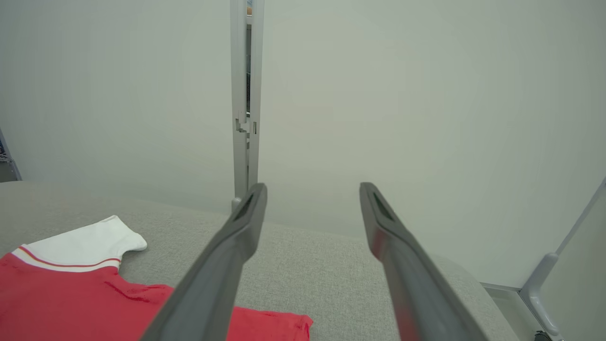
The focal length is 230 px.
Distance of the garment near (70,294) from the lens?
267 mm
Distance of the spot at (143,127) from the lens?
731 mm
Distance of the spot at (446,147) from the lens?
614 mm
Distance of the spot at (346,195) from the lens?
710 mm
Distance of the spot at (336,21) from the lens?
547 mm
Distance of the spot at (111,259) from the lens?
308 mm
